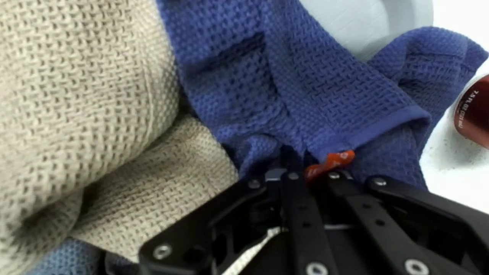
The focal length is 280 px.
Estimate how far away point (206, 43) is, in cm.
13.1
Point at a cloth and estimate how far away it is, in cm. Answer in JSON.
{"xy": [280, 90], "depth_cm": 14.0}
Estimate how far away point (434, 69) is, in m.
0.152
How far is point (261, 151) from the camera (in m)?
0.144
